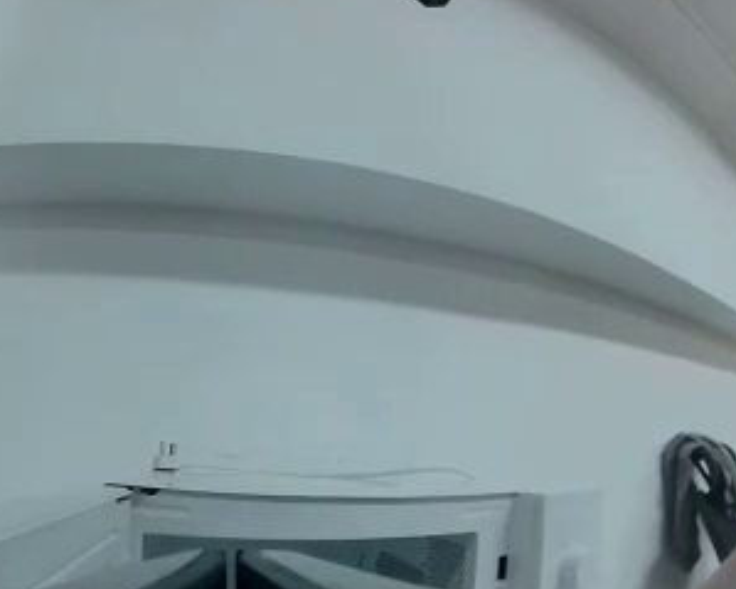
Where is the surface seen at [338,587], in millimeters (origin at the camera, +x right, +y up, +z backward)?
(-2, -66, -71)

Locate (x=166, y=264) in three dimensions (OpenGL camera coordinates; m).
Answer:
(-0.332, 0.061, -0.567)

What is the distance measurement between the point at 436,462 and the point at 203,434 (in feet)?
1.321

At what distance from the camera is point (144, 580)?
2.33 inches

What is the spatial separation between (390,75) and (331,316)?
1.630 feet

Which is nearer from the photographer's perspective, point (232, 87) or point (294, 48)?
point (232, 87)

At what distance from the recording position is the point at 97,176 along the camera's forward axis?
19.55 inches

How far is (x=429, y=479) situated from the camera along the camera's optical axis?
615 mm

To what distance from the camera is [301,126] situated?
1.913 ft

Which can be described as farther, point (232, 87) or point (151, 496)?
point (232, 87)

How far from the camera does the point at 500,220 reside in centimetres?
75.8

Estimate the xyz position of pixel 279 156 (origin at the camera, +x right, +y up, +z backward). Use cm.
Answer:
(-12.3, 21.2, -55.2)

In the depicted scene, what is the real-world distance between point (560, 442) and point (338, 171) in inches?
27.39

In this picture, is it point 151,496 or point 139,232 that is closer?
point 151,496

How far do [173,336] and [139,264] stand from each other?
0.146 meters

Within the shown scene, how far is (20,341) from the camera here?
1.347 ft

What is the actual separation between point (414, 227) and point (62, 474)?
75.9cm

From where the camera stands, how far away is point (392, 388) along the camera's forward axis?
65.0 cm

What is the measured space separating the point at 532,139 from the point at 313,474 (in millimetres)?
819

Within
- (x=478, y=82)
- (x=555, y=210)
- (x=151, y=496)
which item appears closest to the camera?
(x=151, y=496)

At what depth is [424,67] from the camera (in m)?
0.804

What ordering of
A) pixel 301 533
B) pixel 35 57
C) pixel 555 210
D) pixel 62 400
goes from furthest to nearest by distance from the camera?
pixel 555 210, pixel 35 57, pixel 62 400, pixel 301 533

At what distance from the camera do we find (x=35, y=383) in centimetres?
39.9
